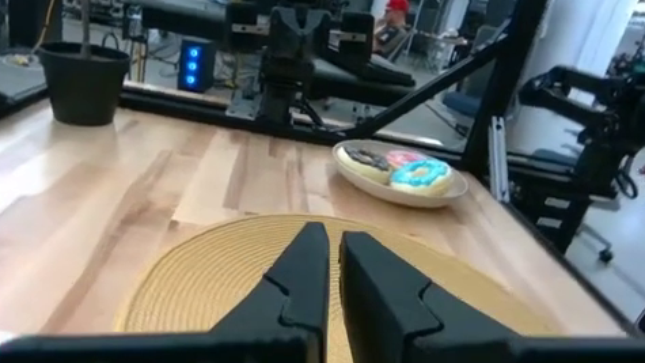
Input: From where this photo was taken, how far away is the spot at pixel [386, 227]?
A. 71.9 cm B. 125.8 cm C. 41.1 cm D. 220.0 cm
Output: C.
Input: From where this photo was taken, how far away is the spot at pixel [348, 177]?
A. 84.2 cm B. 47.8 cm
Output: B.
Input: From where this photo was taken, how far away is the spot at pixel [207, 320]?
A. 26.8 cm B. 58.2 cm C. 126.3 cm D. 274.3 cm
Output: A.
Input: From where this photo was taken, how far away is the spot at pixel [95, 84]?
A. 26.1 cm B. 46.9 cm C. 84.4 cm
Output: B.
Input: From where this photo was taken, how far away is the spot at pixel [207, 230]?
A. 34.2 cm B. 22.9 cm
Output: A.
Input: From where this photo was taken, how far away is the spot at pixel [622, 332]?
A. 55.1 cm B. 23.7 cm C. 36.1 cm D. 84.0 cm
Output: C.
